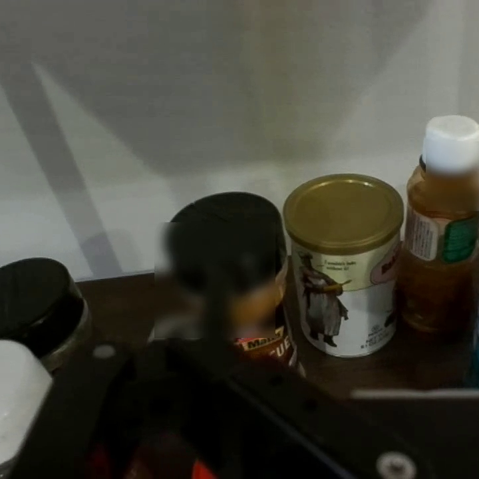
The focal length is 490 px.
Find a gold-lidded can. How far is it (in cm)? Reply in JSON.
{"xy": [342, 211], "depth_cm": 28.3}
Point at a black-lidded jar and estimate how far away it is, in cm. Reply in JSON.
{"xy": [23, 305], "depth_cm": 23.2}
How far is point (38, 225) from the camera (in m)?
0.515
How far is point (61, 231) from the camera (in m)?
0.520
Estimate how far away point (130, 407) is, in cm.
11.1
